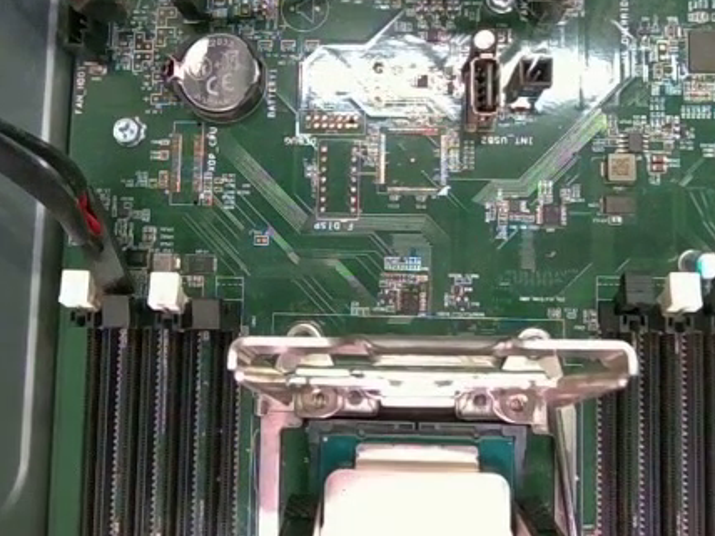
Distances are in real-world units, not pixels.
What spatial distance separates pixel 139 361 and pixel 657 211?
0.131 metres

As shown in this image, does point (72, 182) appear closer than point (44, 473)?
Yes

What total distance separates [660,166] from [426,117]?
5.8cm

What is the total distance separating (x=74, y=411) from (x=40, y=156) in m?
0.067

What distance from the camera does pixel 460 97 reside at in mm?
162

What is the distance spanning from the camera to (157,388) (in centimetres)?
16.2

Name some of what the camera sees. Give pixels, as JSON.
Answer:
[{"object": "thin silver metal cpu cover", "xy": [435, 359]}]

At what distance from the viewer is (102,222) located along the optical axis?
146mm

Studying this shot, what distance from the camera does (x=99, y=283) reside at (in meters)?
0.148

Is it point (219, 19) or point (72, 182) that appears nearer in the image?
point (72, 182)

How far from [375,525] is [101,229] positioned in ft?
0.289

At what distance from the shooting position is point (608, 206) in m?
0.159

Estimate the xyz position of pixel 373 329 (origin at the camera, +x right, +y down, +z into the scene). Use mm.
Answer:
(4, 15, 162)

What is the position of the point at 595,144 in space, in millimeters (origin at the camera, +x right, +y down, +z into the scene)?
(59, -30, 160)

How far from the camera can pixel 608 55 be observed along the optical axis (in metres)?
0.160

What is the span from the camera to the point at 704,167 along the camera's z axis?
0.519 feet

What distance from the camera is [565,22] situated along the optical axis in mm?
161
